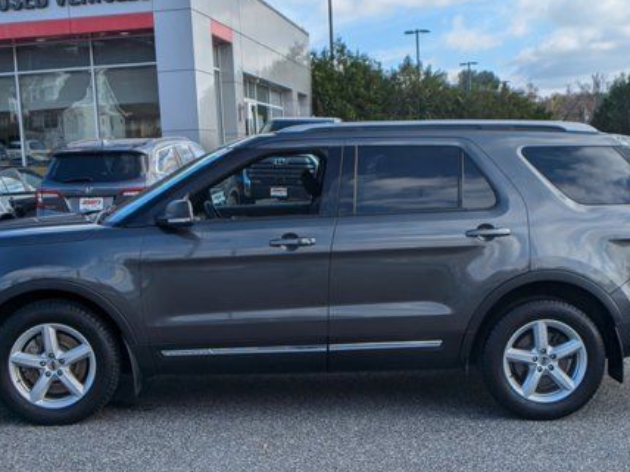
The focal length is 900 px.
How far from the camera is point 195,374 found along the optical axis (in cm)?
552

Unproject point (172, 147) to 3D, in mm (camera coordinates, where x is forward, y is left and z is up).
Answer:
(12125, 1907, 1184)

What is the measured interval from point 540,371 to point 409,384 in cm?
116

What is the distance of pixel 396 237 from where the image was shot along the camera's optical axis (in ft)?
17.7

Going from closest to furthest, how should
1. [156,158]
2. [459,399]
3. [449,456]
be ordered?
[449,456] < [459,399] < [156,158]

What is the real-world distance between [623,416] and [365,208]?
2.04 meters

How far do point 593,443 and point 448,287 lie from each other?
1.21 m

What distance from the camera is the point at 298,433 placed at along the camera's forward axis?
530 centimetres

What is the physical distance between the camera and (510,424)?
538 centimetres

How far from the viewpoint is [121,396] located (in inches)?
222

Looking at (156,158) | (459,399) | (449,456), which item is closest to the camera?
(449,456)

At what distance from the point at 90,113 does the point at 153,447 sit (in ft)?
66.1

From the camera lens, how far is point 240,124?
26199 mm

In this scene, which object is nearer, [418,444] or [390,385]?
[418,444]

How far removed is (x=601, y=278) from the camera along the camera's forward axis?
17.8 ft

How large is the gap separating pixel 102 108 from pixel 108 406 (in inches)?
754

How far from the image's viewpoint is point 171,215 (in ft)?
17.5

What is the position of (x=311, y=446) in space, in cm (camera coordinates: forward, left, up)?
(506, 2, -119)

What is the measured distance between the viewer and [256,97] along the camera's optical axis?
102ft

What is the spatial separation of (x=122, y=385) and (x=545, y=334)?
2.63 metres

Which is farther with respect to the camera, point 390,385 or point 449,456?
point 390,385

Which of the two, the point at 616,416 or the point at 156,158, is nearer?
the point at 616,416

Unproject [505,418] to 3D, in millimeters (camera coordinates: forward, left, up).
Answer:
(5488, -1170, -1121)
